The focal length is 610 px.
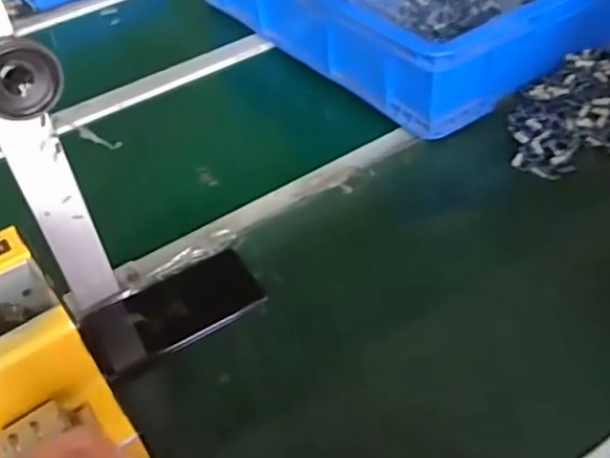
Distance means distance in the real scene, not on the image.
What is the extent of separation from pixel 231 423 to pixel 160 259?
21.1 centimetres

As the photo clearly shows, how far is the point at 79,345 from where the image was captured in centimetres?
41.0

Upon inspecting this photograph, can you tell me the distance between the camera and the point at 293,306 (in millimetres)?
566

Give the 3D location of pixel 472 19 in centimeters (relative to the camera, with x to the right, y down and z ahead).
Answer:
(22.8, -28.5, 84.3)

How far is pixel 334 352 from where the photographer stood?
0.528 m

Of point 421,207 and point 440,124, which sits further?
point 440,124

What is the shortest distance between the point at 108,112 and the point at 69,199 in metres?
0.391

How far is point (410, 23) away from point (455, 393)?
543 mm

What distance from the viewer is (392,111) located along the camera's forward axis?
2.483ft

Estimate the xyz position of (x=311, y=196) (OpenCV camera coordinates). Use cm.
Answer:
(0.7, -3.5, 66.6)

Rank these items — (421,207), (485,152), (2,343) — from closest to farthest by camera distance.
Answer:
(2,343)
(421,207)
(485,152)

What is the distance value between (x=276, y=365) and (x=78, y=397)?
6.74 inches

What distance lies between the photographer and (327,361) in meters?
0.521

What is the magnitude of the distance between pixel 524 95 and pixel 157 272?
496 millimetres

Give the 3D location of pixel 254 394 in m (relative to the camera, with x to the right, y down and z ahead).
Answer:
(-0.042, 0.138, 0.507)

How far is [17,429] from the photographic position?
1.270ft

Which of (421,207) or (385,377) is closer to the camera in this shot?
(385,377)

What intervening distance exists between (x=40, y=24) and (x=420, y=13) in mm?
659

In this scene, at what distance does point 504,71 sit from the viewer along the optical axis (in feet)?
2.405

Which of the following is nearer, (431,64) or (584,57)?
(431,64)

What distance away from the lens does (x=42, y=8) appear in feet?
3.611

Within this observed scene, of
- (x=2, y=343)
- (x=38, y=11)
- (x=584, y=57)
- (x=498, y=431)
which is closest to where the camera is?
(x=2, y=343)

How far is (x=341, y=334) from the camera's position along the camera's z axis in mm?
537
